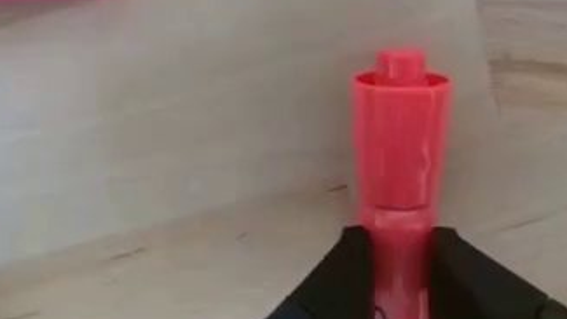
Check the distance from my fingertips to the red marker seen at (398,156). Close to 1.0 in.
